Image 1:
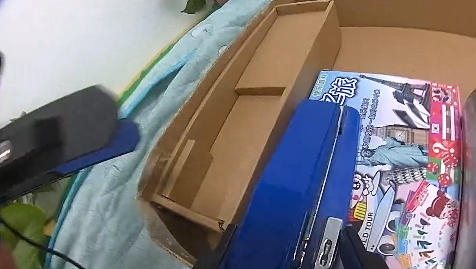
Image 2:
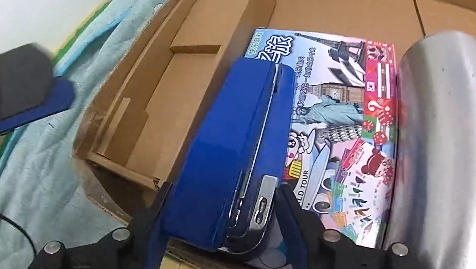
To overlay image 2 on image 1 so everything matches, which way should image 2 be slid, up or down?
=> down
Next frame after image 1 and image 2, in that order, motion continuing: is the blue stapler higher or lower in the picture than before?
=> higher
